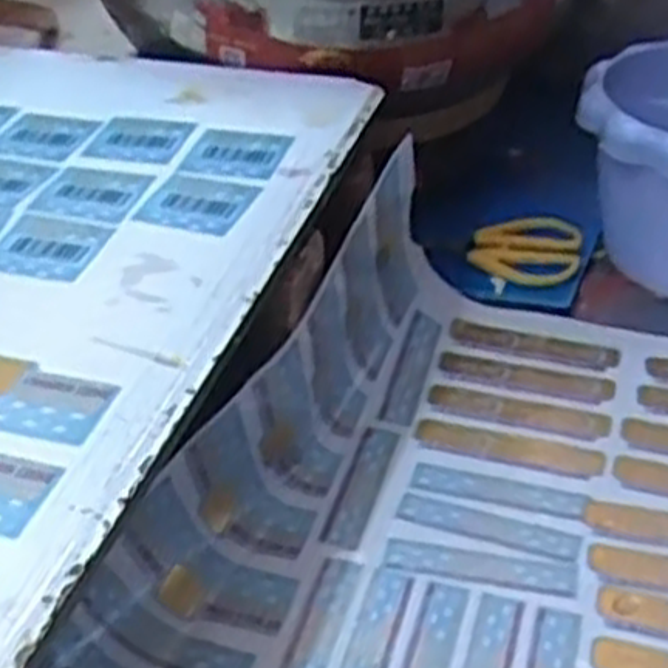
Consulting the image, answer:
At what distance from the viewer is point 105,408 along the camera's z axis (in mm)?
394

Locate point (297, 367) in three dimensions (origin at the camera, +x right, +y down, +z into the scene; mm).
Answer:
(-17, 15, 523)

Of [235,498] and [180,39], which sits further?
[180,39]

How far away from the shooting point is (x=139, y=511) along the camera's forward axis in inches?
18.11

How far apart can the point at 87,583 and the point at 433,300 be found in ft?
0.911

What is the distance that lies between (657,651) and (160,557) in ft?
0.682

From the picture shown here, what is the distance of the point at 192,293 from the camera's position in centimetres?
44.6

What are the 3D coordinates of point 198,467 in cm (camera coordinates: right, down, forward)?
(-5.8, 5.7, 48.0)

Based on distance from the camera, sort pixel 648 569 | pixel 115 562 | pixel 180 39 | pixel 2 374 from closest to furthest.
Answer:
pixel 2 374, pixel 115 562, pixel 648 569, pixel 180 39

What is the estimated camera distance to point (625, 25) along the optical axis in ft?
2.896

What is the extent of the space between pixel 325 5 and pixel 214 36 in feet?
0.228

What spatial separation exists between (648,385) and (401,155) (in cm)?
18.1

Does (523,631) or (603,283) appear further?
(603,283)

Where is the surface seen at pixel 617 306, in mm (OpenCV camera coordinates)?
(163, -16, 656)

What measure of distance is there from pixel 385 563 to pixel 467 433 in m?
0.096

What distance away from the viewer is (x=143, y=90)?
600 millimetres

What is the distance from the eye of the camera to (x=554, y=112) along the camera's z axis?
0.799 meters

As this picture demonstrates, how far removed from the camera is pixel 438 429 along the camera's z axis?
57.8 cm

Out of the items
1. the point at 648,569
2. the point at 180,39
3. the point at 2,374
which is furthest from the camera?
the point at 180,39

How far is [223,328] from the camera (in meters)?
0.429

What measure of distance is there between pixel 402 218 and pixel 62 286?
22.1 cm

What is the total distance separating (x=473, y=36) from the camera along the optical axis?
61.8cm

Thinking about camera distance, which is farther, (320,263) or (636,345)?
(636,345)
